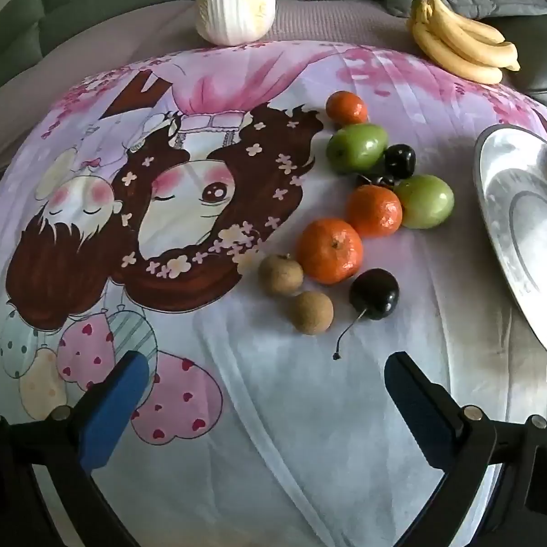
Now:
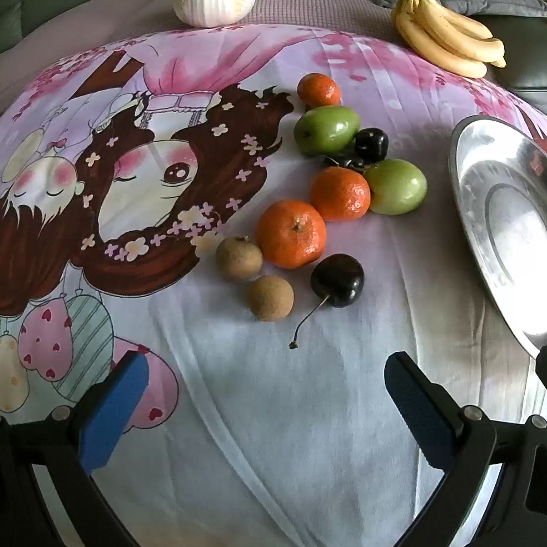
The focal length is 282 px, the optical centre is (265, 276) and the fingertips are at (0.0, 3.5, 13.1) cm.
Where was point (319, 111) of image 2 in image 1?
[349, 129]
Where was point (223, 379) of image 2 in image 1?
[267, 390]
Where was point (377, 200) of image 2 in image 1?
[408, 215]
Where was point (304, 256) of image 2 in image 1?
[343, 272]
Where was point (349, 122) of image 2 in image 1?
[378, 140]
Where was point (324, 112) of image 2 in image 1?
[354, 130]
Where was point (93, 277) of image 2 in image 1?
[135, 293]
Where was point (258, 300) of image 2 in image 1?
[301, 315]
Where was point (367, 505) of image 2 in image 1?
[400, 510]
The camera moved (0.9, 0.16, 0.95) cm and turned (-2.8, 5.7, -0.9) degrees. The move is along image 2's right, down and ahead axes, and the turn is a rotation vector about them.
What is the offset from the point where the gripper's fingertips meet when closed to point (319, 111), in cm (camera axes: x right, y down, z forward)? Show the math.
Same point in image 1: (349, 129)
Lens distortion: too large to triangulate
Depth by eye ≈ 20.2 cm
Right of the camera ≈ 4.4 cm
Down from the camera ≈ -13.7 cm
Offset = (right, down, depth) - fingertips = (4.4, -13.7, 20.2) - (0.0, 3.5, 13.1) = (4.4, -17.2, 7.1) cm
Would the fingertips close on that exact spot? no
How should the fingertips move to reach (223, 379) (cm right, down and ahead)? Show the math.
Same point in image 1: (267, 390)
Lens distortion: too large to triangulate
Depth by eye ≈ 16.9 cm
Right of the camera ≈ -2.7 cm
Down from the camera ≈ 6.5 cm
Offset = (right, down, depth) - fingertips = (-2.7, 6.5, 16.9) - (0.0, 3.5, 13.1) = (-2.7, 3.0, 3.8) cm
Would the fingertips close on that exact spot? no
